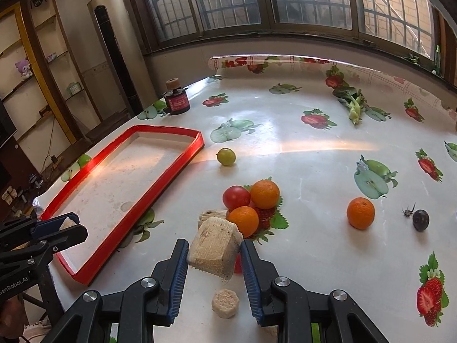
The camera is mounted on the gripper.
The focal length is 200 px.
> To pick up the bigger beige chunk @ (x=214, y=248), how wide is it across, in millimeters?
27 mm
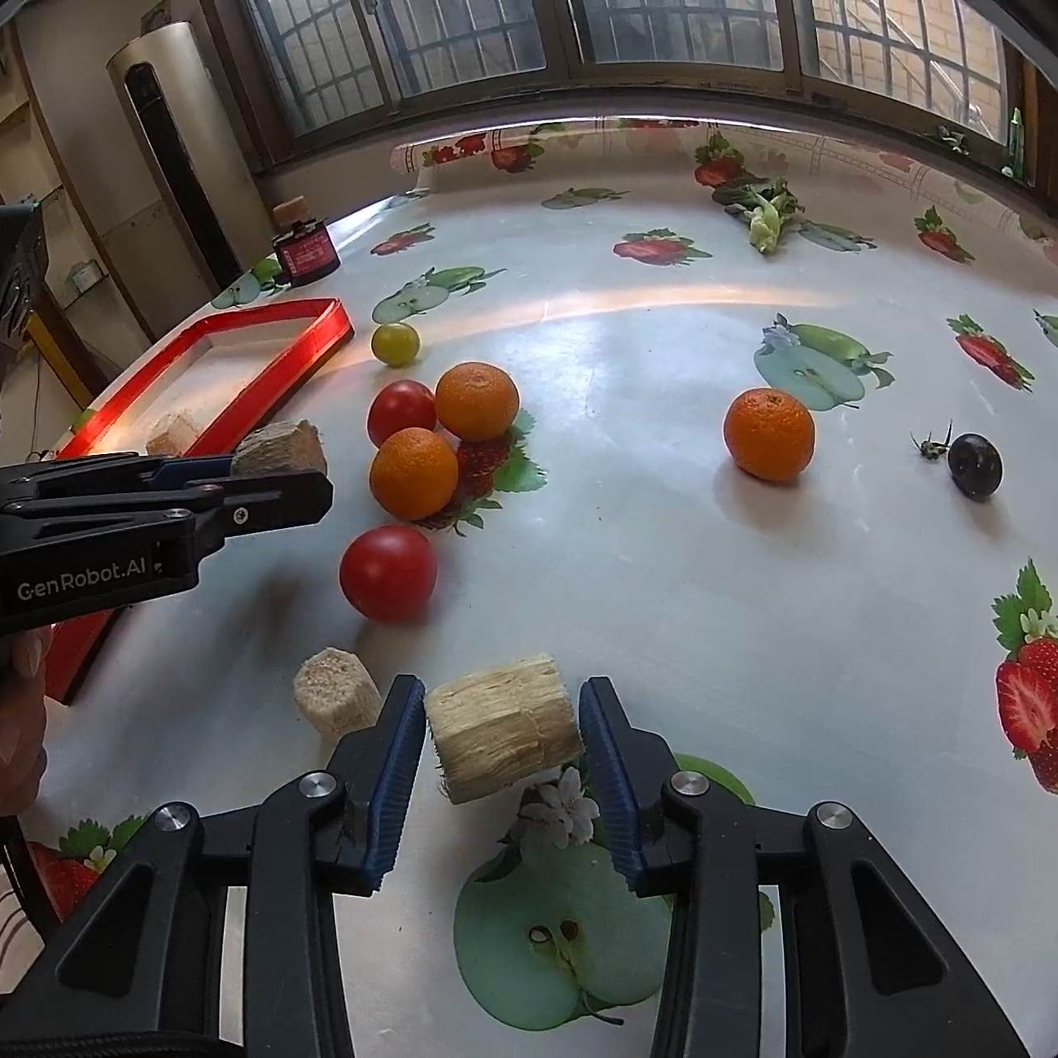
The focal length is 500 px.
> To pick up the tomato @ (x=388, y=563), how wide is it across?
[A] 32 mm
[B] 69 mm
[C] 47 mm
A
